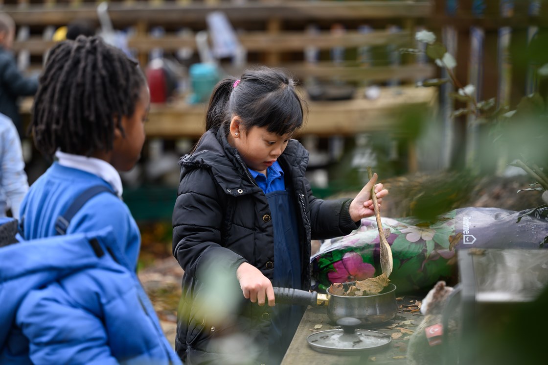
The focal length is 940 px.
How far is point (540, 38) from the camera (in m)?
1.238
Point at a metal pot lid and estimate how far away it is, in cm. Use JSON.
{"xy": [347, 339], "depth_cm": 201.2}
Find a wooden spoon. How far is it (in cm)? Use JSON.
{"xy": [381, 237], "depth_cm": 224.4}
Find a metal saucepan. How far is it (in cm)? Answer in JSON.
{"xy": [345, 304], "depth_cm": 211.5}
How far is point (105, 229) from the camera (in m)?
1.698
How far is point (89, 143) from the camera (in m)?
1.780
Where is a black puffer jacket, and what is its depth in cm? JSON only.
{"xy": [232, 241], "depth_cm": 227.9}
